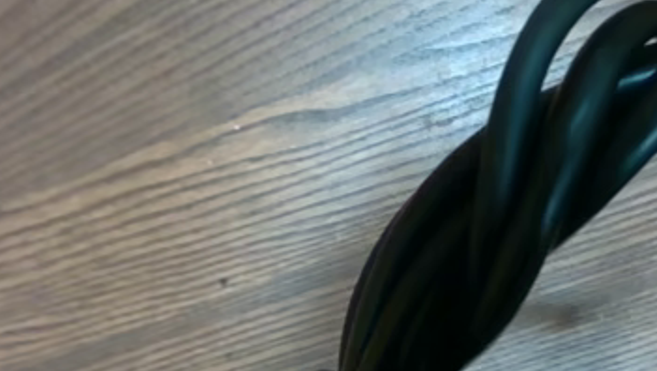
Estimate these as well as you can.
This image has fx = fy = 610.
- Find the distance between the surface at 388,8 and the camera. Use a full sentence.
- The depth of the surface at 388,8 is 26.1 cm.
